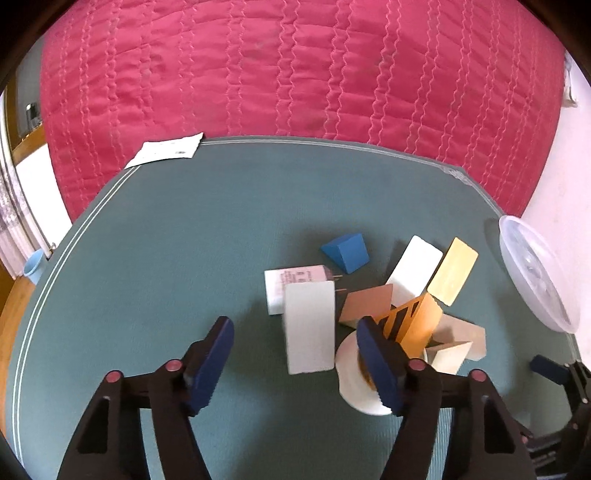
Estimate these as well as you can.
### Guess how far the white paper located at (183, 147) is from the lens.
About 35.8 cm.

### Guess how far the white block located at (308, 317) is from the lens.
About 12.7 cm.

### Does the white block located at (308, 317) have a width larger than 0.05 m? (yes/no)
no

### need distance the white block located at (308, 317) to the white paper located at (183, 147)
That's roughly 40.5 cm.

